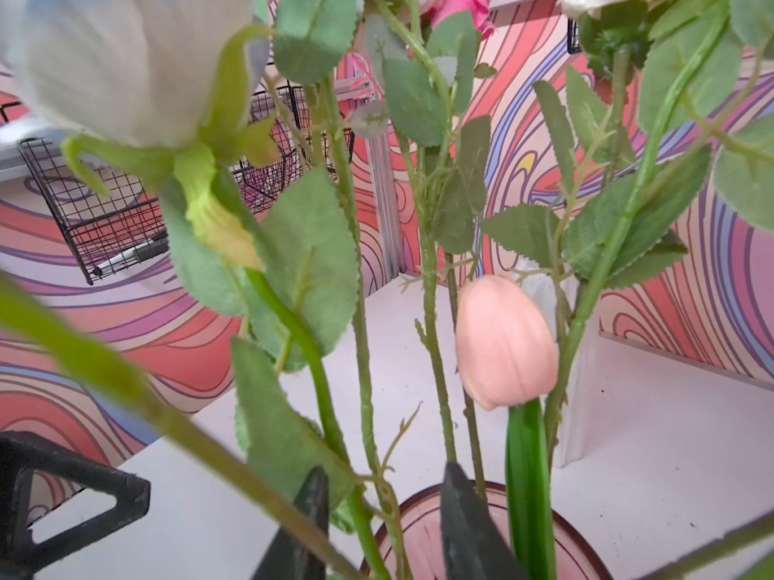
In the wrist camera view, aligning the jaws with the vase at (424, 502) takes a move of 1 inch to the right and 3 inches down.
The lateral correction needed for the stem at (552, 416) is to the right.
The approach-axis offset between the TCP and the vase at (424, 502) is 2 inches.
